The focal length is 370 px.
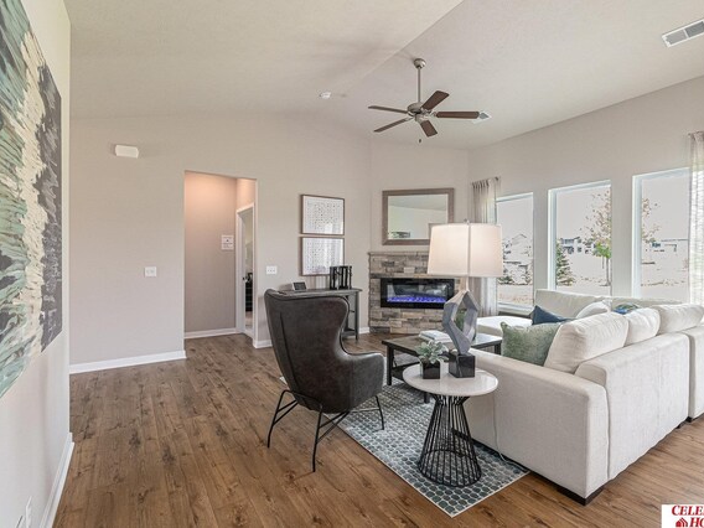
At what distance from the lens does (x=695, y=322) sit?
3193 millimetres

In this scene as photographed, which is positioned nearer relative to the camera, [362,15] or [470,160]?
[362,15]

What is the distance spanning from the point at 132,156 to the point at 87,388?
256 cm

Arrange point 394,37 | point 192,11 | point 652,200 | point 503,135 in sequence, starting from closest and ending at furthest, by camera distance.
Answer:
point 192,11 → point 394,37 → point 652,200 → point 503,135

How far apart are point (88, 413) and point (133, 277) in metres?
1.75

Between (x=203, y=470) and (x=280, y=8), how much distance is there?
306 centimetres

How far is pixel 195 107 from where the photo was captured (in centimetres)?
443

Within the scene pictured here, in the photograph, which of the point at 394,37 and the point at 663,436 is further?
the point at 394,37

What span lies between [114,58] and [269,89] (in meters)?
1.66

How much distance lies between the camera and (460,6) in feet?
9.44

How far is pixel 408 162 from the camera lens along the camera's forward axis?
21.0 ft

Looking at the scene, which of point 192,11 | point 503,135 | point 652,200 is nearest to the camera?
point 192,11

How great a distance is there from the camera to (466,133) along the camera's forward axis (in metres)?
5.61

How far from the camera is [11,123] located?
124 cm

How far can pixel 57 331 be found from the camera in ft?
6.89

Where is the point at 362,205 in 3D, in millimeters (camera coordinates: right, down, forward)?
(177, -984, 6253)

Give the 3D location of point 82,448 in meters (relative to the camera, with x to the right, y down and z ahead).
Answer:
(-1.85, 1.26, 2.58)

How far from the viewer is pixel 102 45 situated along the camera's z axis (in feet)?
8.77

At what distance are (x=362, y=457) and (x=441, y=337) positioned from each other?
1.29 metres

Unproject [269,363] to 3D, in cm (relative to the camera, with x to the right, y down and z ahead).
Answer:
(-100, 121, 455)

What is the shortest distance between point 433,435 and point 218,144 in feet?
14.3

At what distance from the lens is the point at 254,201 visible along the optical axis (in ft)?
17.6
